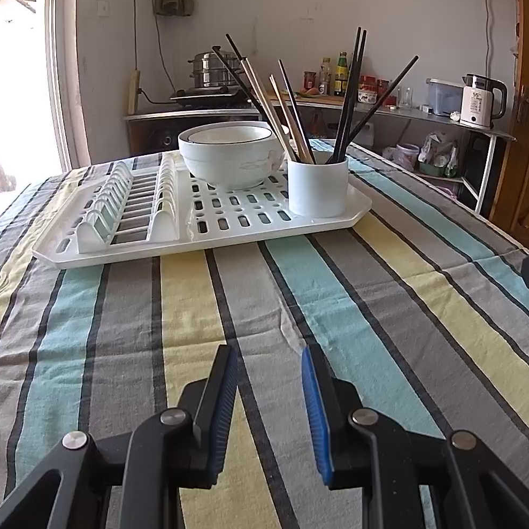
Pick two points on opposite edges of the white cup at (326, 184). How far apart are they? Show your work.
Real size ≈ 6.4 cm
Opposite edges: (288, 184), (347, 184)
Apparent size = 347 - 288 = 59 px
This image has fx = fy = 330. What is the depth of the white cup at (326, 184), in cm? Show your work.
Depth = focal length * real size / apparent size = 330 * 6.4 / 59 = 35.8 cm
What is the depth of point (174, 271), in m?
0.288
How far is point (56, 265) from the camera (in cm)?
26.9
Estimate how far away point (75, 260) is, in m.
0.271
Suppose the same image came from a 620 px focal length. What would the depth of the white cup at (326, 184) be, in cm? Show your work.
Depth = focal length * real size / apparent size = 620 * 6.4 / 59 = 67.3 cm
